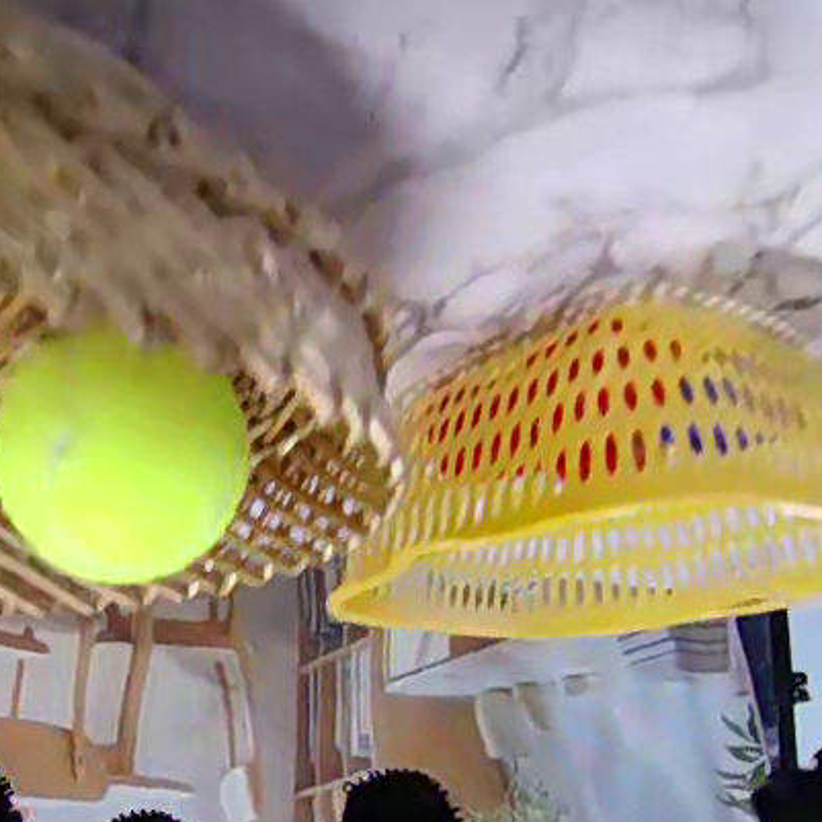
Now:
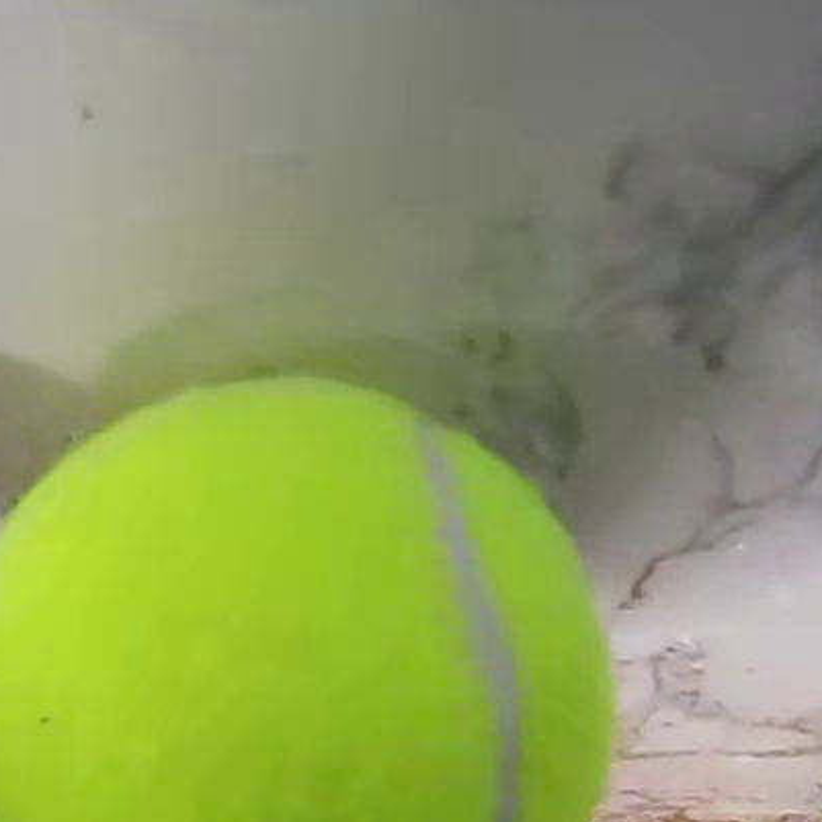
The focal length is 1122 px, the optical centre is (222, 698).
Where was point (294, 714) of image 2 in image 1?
out of view
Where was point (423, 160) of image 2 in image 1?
out of view
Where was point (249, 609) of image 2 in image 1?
out of view
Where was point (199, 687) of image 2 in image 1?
out of view
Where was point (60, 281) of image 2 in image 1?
out of view
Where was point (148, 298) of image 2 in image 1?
out of view
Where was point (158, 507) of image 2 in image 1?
out of view
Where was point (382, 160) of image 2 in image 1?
out of view
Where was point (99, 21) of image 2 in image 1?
out of view
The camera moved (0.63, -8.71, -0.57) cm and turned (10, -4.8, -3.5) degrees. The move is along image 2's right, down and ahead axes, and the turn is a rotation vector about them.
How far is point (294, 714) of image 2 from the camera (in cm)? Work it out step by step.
Match in image 1: out of view, so can't triangulate
Depth by eye: about 7.5 cm
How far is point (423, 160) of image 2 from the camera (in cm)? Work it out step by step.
Match in image 1: out of view, so can't triangulate
Depth by eye: about 8.4 cm
